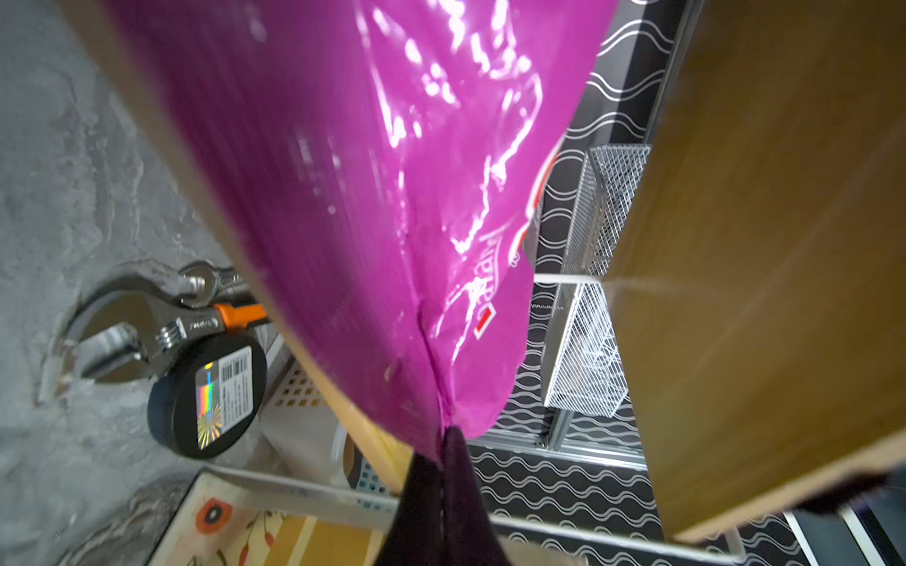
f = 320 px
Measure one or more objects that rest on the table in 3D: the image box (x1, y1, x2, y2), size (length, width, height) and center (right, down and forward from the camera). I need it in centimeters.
1. black tape roll: [147, 332, 267, 459], [7.7, 7.2, 2.1], [-18.0, 7.4, 23.4] cm

